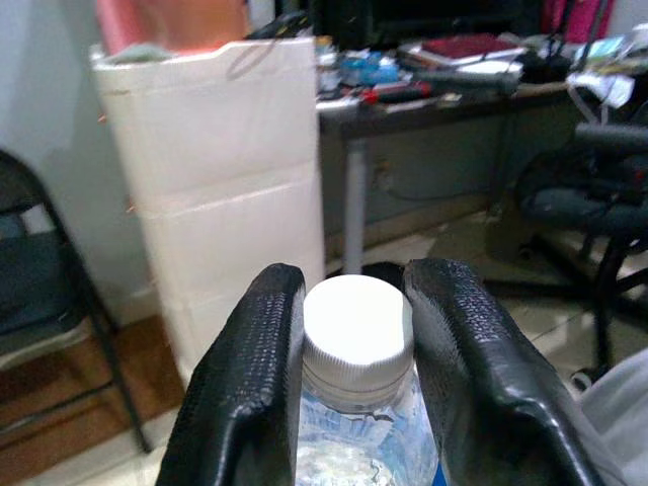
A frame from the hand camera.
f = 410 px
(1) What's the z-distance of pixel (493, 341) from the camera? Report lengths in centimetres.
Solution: 6.2 cm
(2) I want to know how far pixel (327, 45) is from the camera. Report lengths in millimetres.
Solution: 751 mm
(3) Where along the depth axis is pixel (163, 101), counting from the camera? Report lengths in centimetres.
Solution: 55.0 cm
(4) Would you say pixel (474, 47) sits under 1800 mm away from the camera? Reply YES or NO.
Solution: YES
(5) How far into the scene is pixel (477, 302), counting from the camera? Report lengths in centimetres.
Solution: 7.3 cm
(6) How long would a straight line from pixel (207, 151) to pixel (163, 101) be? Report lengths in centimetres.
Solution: 8.8 cm
